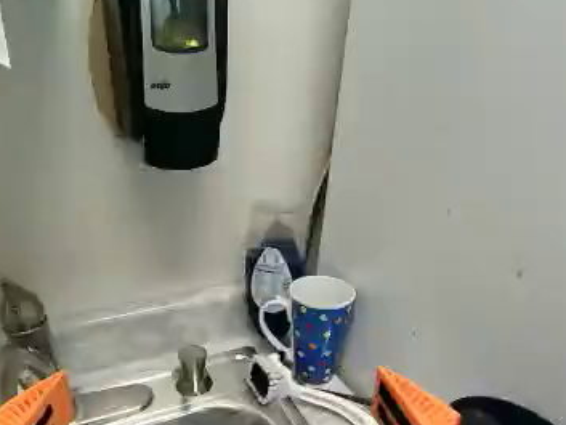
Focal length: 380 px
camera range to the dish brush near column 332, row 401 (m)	0.487
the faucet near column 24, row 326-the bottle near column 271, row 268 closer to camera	faucet
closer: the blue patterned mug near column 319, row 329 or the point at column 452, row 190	point at column 452, row 190
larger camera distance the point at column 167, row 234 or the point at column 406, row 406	point at column 167, row 234
